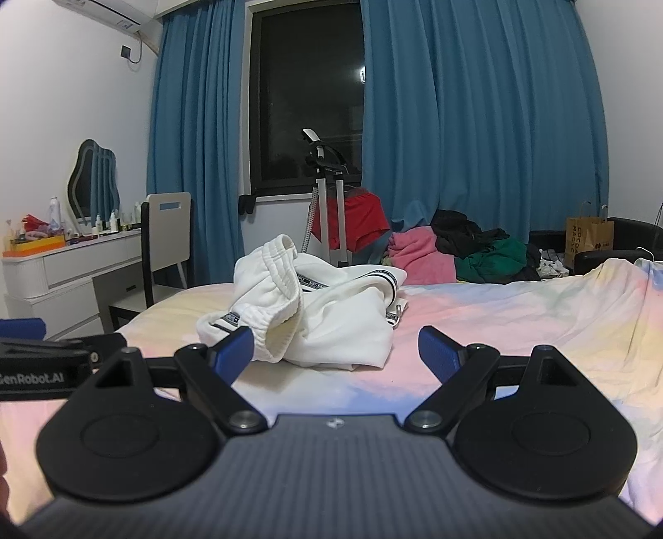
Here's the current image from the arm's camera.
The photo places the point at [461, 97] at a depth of 1.43 m.
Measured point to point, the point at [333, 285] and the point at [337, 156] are 1.02 m apart.
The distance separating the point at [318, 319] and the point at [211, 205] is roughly 1.76 m.
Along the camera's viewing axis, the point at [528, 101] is 1.31 m out.
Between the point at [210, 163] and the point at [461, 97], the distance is 1.62 m.
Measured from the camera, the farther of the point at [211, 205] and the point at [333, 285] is the point at [211, 205].
